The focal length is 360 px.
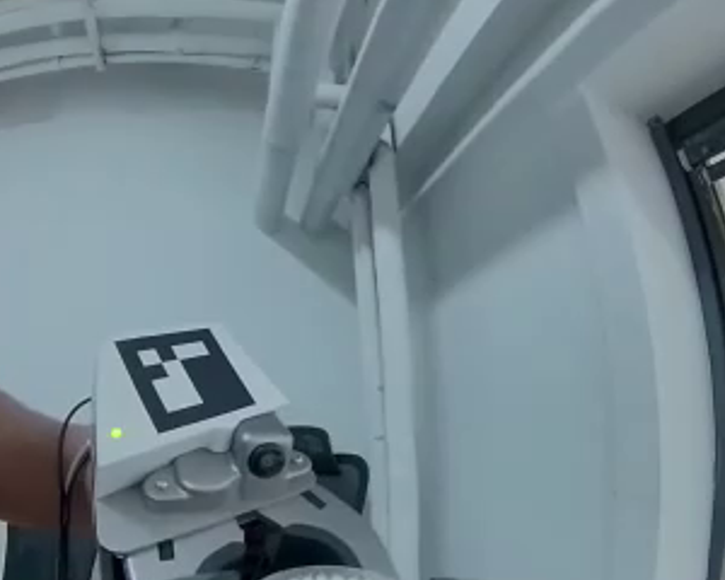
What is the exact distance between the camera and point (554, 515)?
624mm

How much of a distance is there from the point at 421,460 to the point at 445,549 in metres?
0.319

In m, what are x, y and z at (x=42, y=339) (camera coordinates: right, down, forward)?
(-1.196, 0.110, 1.106)

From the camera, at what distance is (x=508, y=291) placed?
2.895ft

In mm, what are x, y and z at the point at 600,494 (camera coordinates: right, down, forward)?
(452, 346, 542)

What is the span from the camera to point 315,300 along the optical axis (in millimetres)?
1509

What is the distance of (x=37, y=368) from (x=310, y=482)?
4.890 ft

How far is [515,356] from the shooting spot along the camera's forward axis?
32.74 inches

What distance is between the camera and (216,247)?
1.454m

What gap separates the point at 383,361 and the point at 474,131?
0.710m

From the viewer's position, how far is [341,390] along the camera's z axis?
1.409 metres

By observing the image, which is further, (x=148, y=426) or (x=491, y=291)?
(x=491, y=291)

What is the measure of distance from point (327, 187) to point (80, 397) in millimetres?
1163

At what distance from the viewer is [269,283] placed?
1472mm

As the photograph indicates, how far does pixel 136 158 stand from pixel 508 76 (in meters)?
1.440

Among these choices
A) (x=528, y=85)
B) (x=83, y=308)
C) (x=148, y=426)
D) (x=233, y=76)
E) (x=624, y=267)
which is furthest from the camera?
(x=233, y=76)

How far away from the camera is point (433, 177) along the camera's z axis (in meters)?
1.273

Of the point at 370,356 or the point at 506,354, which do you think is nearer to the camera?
the point at 506,354

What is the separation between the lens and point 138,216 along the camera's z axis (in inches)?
54.96

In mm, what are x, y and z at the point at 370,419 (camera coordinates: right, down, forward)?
(29, 395, 1083)

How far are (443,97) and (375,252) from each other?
480 millimetres

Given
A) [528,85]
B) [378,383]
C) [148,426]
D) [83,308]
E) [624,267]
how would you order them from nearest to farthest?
[148,426], [624,267], [528,85], [378,383], [83,308]

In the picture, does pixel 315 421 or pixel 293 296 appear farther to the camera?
pixel 293 296
